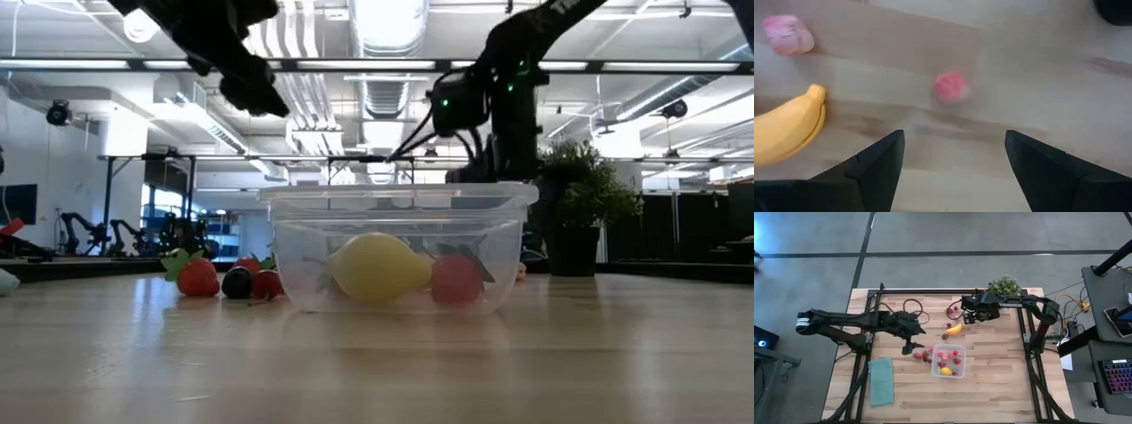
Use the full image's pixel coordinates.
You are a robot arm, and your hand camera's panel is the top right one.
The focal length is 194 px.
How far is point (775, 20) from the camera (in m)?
0.121
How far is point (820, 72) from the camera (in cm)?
15.1
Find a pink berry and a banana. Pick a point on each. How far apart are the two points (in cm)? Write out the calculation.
Pink berry: at (950, 88), depth ≈ 14.2 cm
Banana: at (786, 125), depth ≈ 13.2 cm
Difference across the image ≈ 11.6 cm
Depth difference = 14.2 - 13.2 = 1.0 cm
Straight-line distance = √(difference across the image² + depth difference²) = √(11.6² + 1.0²) = 11.6 cm
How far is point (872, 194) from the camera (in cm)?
6.5
